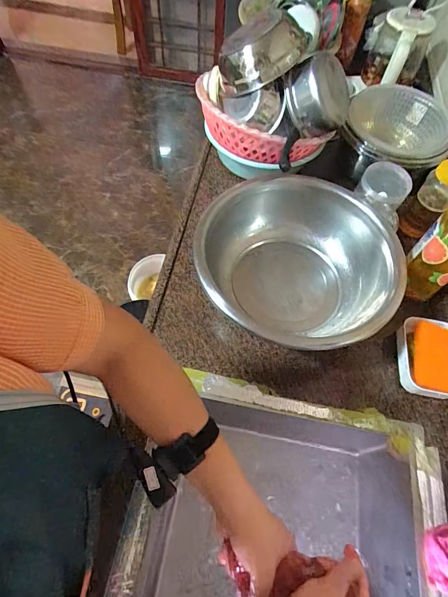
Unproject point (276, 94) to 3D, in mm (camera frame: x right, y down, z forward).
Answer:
(109, -421, 706)

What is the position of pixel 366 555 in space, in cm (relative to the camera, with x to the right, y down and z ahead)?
(26.6, 48.0, 63.9)

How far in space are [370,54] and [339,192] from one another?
2.172ft

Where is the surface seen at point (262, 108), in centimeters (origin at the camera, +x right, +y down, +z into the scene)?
(8.1, -39.7, 71.5)

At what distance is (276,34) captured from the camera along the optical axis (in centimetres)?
67.6

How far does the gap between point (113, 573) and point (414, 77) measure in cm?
136.3

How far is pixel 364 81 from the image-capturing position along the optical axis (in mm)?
1056

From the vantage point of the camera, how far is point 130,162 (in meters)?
2.021

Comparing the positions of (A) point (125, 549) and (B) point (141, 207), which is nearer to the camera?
(A) point (125, 549)

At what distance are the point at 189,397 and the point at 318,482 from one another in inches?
21.41

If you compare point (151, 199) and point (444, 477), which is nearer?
point (444, 477)

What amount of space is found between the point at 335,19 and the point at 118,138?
4.704 ft

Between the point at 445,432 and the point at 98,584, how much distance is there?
616 mm

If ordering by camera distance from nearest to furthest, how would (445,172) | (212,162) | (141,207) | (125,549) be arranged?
(125,549) → (445,172) → (212,162) → (141,207)

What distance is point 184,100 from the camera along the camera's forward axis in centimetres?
222.3

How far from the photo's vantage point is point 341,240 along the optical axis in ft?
2.438

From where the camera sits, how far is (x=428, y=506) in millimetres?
562

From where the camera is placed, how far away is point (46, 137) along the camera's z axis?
219.7 cm

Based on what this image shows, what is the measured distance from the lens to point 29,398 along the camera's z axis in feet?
0.850

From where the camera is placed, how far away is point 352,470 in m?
0.777

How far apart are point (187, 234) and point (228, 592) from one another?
2.428 ft

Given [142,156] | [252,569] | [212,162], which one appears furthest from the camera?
[142,156]

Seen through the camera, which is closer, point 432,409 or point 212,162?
point 432,409
